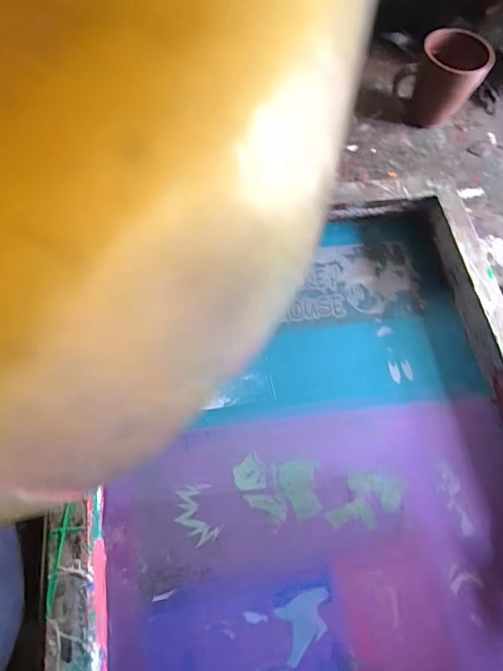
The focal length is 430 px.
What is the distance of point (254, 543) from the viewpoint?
15.54 inches

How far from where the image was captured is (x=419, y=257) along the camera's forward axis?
49.3 centimetres

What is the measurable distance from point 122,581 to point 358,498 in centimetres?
21.9

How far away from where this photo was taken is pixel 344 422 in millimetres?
439

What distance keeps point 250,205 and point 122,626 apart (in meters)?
0.374

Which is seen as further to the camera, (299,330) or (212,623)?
(299,330)

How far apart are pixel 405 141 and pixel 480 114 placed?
0.420 ft

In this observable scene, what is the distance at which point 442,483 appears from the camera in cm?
42.0

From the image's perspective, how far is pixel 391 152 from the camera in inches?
22.13

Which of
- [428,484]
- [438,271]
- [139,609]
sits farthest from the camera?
[438,271]

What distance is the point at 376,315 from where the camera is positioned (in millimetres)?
478

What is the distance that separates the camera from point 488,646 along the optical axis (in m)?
0.380

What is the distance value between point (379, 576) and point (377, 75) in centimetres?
64.0

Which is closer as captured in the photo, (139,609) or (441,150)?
(139,609)

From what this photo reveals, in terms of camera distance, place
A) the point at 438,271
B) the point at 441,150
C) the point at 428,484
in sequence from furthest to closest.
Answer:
1. the point at 441,150
2. the point at 438,271
3. the point at 428,484

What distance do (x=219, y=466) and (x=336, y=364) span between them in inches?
6.21

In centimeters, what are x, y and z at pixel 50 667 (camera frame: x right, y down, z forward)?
(-14.2, 23.4, 32.5)

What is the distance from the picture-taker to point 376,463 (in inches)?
16.74

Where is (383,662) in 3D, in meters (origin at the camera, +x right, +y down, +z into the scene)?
(0.109, 0.265, 0.373)

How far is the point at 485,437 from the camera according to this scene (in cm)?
42.2

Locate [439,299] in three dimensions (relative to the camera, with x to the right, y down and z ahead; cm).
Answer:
(21.1, -4.1, 47.5)

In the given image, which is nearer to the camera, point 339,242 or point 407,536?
point 407,536

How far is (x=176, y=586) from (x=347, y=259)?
0.370 metres
